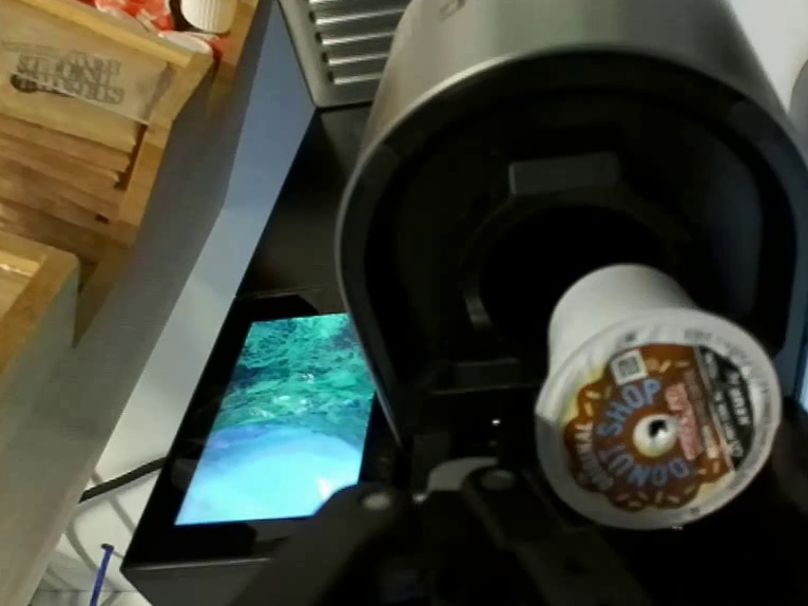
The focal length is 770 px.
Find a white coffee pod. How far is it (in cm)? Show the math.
Position in the image: (660, 391)
Endpoints: (544, 382), (778, 421)
Size in pixels = √((778 - 544)² + (421 - 382)²) = 237 px
True size ≈ 4.6 cm
Depth = focal length × true size / size in pixels = 770 × 4.6 / 237 = 14.9 cm
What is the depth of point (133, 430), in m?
0.703
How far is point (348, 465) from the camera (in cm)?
24.3
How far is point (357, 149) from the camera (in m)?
0.400
